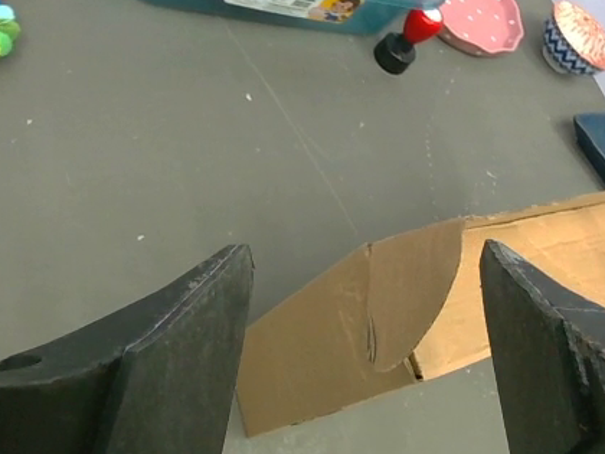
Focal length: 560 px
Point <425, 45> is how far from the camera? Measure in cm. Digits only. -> 62.6
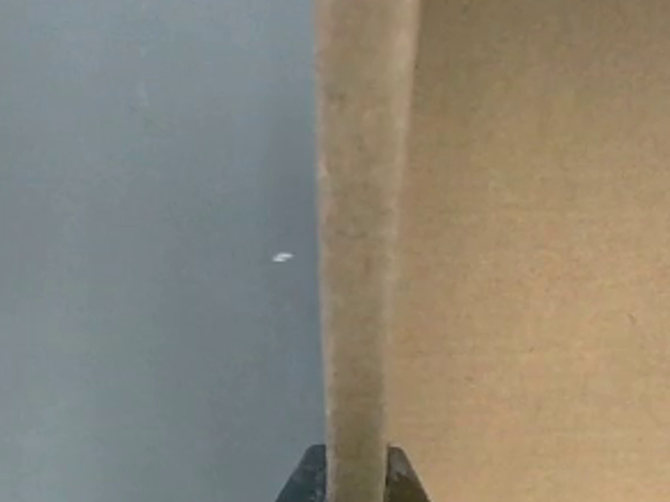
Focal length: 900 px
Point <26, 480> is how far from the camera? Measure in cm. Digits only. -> 21.6
